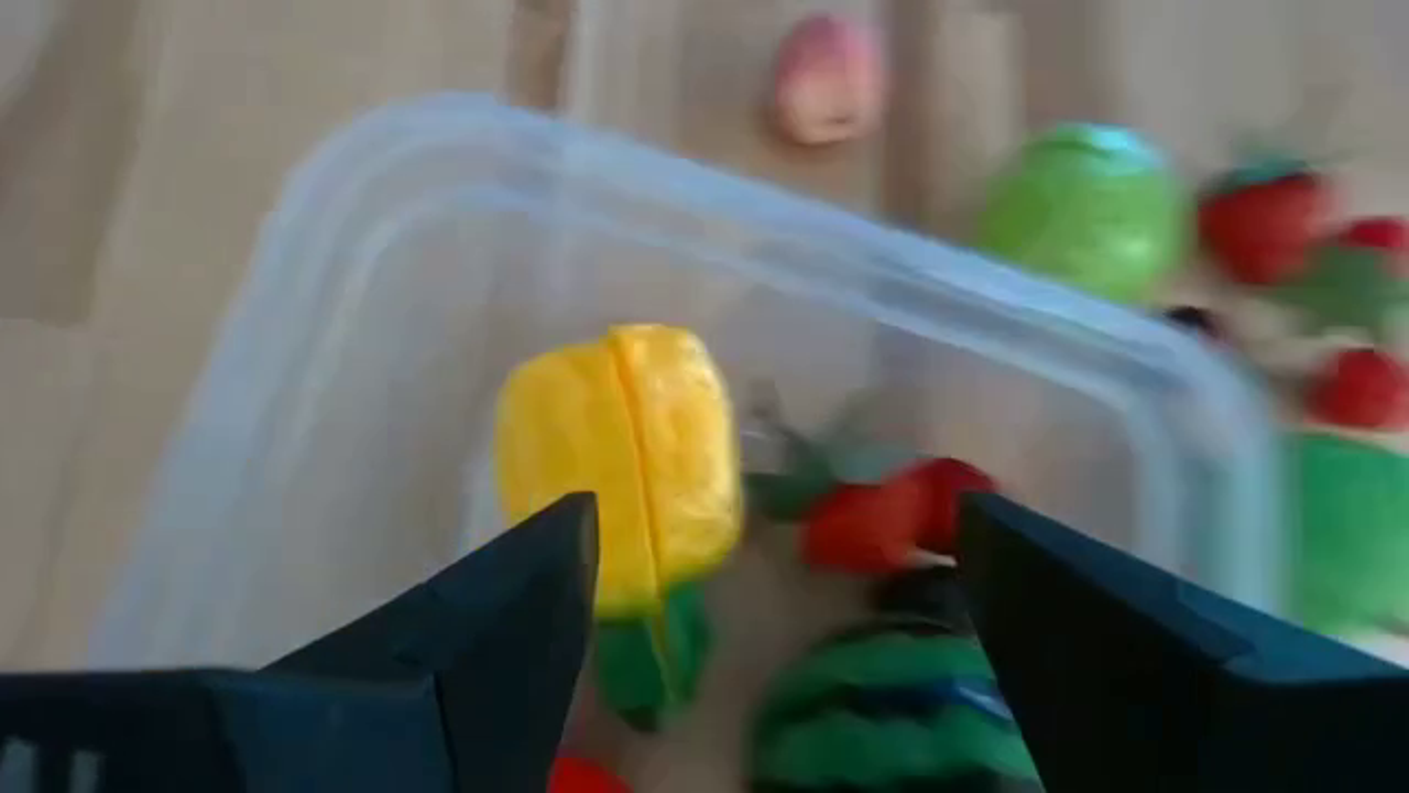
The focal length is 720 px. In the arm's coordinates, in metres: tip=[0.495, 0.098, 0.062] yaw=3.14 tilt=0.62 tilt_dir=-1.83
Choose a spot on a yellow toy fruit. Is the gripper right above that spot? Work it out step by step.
Yellow toy fruit: at (624, 461)
Spot straight below the gripper: (742, 533)
Error right in the picture: about -0.023 m
Error up in the picture: about 0.013 m
Picture right, in the arm's axes = (cos(yaw), sin(yaw)) = (cos(3.14), sin(3.14)) = (-1.000, 0.002)
Picture up, in the arm's axes = (-sin(yaw), cos(yaw)) = (-0.002, -1.000)
Move = error right * picture right + error up * picture up = -0.023 * (-1.000, 0.002) + 0.013 * (-0.002, -1.000) = (0.023, -0.013) m
Target = tip + move = (0.495, 0.098) + (0.023, -0.013) = (0.518, 0.085) m
Distance to move = sqrt(0.023^2 + (-0.013)^2) = 0.026 m
Lined up (within 0.02 m)? 0.026 >= 0.02, so no
